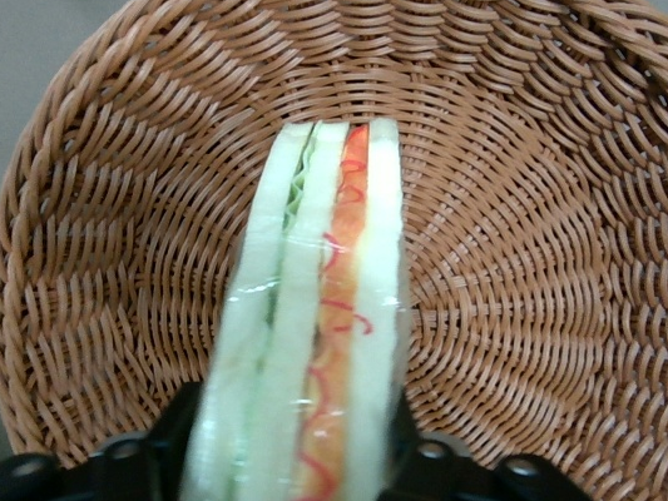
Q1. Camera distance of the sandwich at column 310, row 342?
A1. Relative to the camera, the sandwich at column 310, row 342 sits at a depth of 139 mm.

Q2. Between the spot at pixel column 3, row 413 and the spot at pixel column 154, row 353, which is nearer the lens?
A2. Checking the spot at pixel column 154, row 353 against the spot at pixel column 3, row 413, the one with less depth is the spot at pixel column 3, row 413.

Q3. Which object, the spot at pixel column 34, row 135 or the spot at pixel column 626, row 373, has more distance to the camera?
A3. Comparing the spot at pixel column 626, row 373 and the spot at pixel column 34, row 135, the more distant object is the spot at pixel column 626, row 373.

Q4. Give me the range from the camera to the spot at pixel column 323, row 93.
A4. Seen from the camera, the spot at pixel column 323, row 93 lies at a depth of 206 mm.

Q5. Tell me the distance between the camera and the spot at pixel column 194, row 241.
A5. From where the picture was taken, the spot at pixel column 194, row 241 is about 218 mm away.

